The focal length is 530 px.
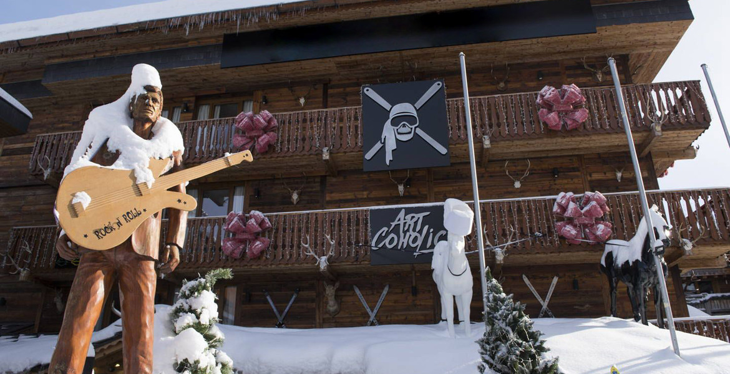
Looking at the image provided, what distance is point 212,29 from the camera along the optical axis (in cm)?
1700

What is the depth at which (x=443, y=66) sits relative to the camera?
56.2 feet

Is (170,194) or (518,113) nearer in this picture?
(170,194)

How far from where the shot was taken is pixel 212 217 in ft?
48.6

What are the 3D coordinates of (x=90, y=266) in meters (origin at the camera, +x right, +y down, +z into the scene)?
(-2.52, 0.73, 4.86)

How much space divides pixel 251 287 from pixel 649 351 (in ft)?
34.8

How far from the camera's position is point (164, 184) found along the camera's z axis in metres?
5.13

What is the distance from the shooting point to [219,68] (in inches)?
671

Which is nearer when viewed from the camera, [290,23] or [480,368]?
[480,368]

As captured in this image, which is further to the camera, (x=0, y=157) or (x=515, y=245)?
(x=0, y=157)

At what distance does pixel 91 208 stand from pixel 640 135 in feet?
46.4

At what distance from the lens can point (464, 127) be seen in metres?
15.2

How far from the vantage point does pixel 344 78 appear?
58.2ft

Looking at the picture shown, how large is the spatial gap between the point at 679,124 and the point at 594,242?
442cm

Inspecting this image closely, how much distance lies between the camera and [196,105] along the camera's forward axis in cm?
1847

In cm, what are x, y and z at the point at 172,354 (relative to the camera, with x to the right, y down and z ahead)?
(-194, 169, 532)

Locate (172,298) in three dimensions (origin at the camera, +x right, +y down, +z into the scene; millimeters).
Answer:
(-5684, 3307, 15602)

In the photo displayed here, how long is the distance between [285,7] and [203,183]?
6.12m

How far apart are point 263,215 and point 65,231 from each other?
32.2 feet

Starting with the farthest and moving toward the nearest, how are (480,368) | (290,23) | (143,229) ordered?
(290,23) > (480,368) > (143,229)

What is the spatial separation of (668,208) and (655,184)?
2.26 metres

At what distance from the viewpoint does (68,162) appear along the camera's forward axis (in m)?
15.6

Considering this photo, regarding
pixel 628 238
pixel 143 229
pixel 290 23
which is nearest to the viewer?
pixel 143 229
